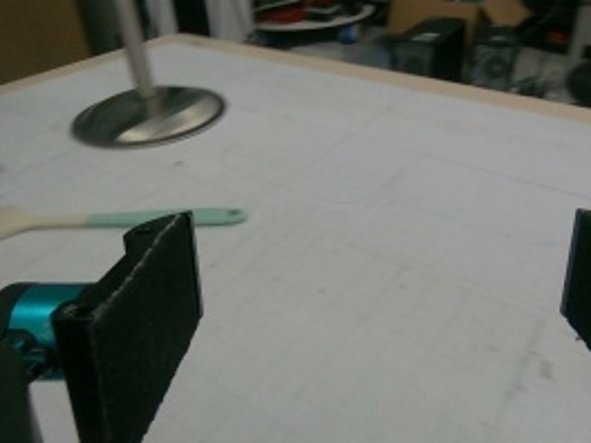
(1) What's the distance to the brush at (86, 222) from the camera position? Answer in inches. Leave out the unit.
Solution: 13.5
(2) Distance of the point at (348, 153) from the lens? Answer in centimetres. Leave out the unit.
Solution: 40.2
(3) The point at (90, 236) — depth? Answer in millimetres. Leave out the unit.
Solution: 331
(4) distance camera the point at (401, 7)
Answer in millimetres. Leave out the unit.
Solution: 2587
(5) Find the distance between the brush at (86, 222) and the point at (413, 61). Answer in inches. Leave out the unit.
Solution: 63.4
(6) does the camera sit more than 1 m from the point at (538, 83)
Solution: Yes
